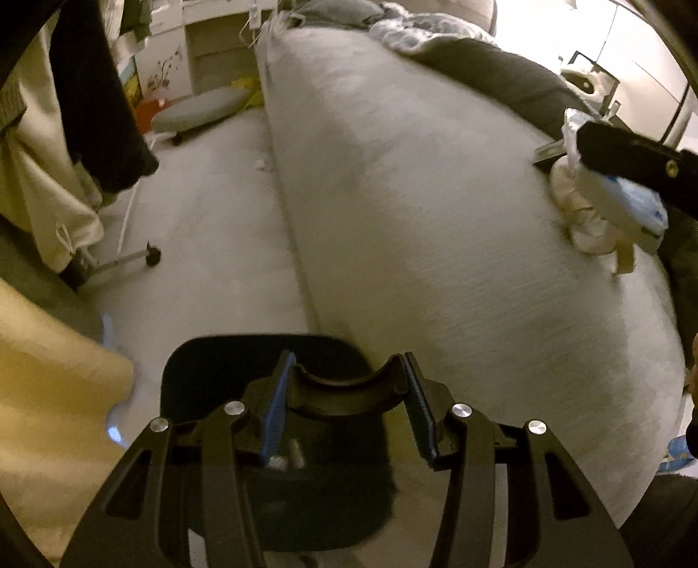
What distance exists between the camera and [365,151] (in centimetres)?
21.7

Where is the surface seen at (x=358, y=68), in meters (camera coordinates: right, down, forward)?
(0.018, -0.330, 0.300)

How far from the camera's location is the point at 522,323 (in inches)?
4.84

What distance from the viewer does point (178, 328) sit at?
50.9cm

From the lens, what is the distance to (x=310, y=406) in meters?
0.101

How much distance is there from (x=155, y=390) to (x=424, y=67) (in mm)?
829

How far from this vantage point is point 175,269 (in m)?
0.575

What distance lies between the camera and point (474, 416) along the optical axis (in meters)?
0.071

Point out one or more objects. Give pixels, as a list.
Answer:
- cardboard tape roll [624, 257]
- dark bin [278, 463]

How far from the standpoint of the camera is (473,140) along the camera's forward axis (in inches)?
7.94

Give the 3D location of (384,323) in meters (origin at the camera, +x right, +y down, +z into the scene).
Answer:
(0.028, 0.026, 0.202)

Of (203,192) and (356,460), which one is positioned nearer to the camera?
(356,460)

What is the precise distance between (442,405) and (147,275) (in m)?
0.733

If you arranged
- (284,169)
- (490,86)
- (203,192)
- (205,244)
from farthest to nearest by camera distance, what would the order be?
(203,192) → (205,244) → (284,169) → (490,86)

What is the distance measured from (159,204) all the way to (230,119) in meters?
0.569

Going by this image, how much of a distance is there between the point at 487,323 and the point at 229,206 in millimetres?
740

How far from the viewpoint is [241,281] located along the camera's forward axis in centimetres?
58.3

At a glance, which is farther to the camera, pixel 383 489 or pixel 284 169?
pixel 284 169
